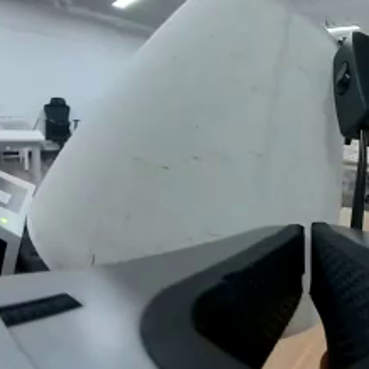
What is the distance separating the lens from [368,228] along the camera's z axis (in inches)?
31.25

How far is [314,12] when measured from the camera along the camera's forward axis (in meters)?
4.582

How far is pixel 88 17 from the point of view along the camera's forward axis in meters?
5.409

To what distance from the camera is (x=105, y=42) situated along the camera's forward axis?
18.895ft

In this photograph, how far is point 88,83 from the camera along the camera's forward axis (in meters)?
5.870

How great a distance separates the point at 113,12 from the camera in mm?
5172

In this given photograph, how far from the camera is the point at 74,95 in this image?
5.800 meters

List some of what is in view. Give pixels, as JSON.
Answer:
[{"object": "inline switch", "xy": [358, 86]}, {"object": "shade", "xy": [203, 118]}]

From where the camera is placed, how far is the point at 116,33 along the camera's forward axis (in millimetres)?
5795
